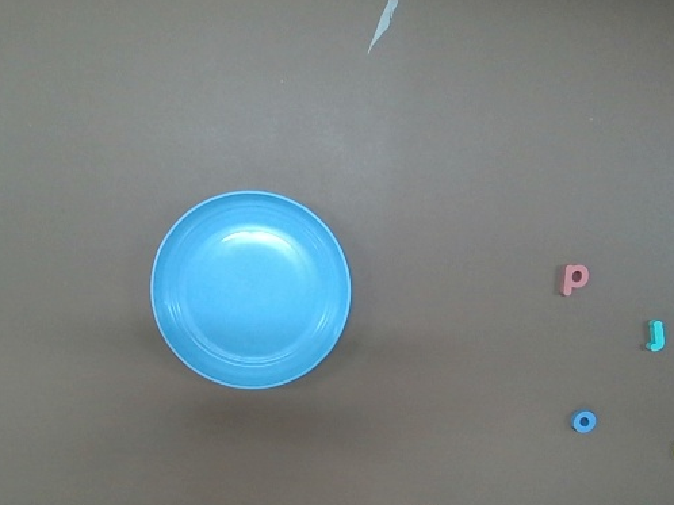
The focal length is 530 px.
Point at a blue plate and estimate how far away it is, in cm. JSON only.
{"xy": [252, 272], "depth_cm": 53.4}
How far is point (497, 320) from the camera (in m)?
0.553
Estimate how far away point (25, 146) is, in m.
0.512
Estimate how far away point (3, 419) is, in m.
0.562
